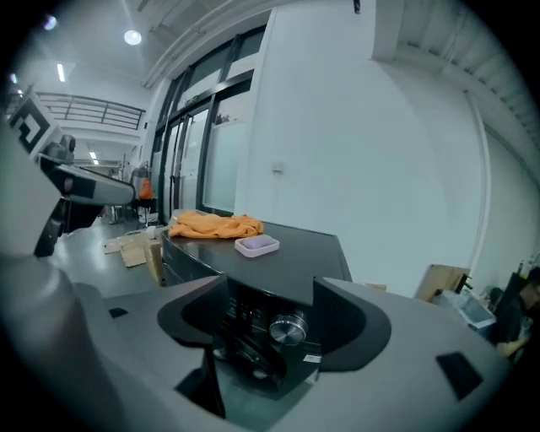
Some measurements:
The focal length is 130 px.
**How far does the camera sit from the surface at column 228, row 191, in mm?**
1626 mm

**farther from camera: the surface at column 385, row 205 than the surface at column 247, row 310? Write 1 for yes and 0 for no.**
1

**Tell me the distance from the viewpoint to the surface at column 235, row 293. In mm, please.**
220 mm

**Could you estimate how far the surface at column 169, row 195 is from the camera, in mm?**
2319 mm

